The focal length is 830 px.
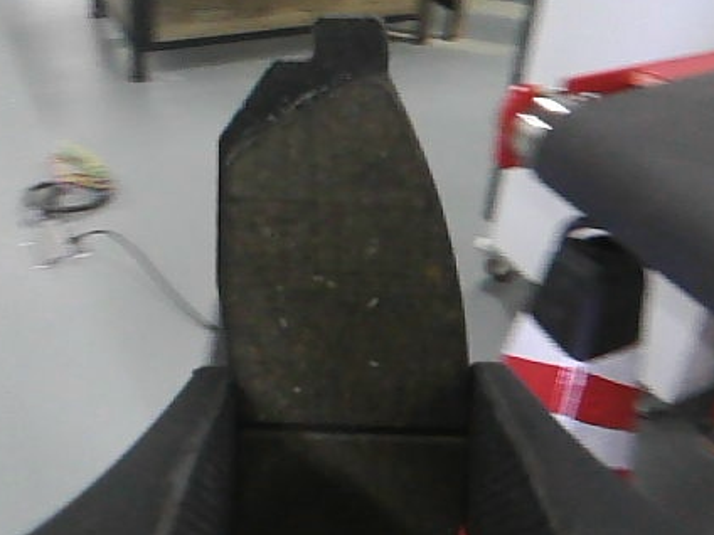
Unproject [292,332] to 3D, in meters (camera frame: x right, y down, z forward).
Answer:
(-0.009, 0.009, 0.116)

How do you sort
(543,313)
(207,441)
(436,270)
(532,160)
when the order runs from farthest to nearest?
(543,313)
(532,160)
(436,270)
(207,441)

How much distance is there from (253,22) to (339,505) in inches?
109.94

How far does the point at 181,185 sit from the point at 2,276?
522mm

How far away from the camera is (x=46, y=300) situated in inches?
69.56

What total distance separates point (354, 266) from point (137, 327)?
1659 millimetres

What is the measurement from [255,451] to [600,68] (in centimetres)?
142.2

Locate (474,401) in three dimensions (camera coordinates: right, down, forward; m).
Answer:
(0.016, 0.018, 0.113)

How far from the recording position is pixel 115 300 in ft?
5.838

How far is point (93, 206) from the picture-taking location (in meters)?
2.058

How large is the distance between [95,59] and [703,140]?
95.44 inches

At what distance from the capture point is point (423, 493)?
0.379 feet

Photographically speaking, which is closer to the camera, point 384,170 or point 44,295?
point 384,170

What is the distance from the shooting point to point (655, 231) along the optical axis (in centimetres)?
68.3

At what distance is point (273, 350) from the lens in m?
0.116

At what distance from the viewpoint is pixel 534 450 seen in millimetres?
93

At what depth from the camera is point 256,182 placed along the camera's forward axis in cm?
12.2

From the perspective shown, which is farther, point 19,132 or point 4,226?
point 19,132

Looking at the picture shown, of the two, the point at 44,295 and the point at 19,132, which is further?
the point at 19,132

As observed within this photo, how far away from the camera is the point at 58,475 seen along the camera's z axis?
1.408 meters

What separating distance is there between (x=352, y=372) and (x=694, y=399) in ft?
5.443

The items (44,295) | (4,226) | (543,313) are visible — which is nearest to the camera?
(543,313)

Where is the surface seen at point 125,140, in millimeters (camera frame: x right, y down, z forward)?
(-659, -363, 2347)
